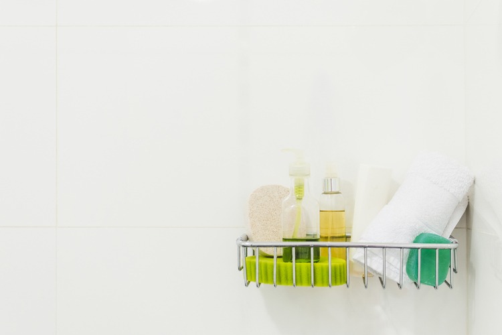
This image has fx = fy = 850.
Quick sanity check: the beige loofah sponge at pixel column 266, row 216 more than 300 cm out from the camera? True or false?
false
How far does the camera sit from the folded white towel at pixel column 417, row 210?
about 129 cm
From the camera's point of view, is the shower caddy at pixel column 347, row 246 more than 230 cm away? True or false?
false
